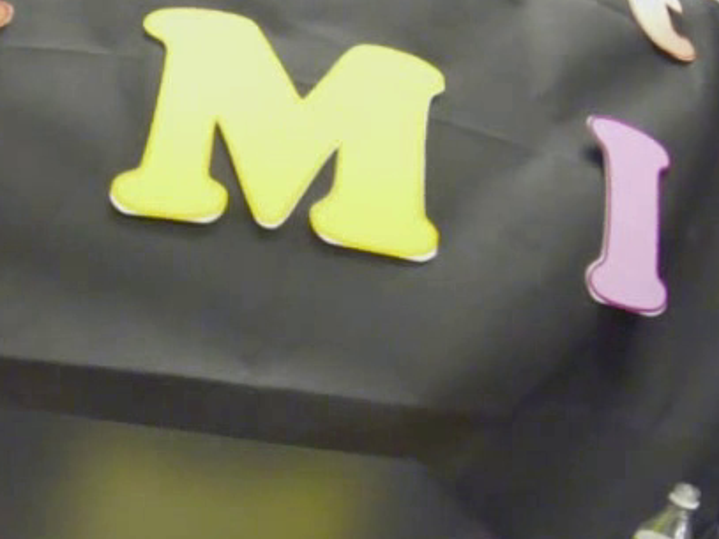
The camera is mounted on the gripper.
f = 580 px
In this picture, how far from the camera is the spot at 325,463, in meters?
0.33 meters
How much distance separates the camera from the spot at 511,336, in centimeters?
64 centimeters
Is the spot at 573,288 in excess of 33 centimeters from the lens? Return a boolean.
true
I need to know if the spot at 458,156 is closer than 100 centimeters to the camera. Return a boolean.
true
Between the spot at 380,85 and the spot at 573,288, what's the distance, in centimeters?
35 centimeters
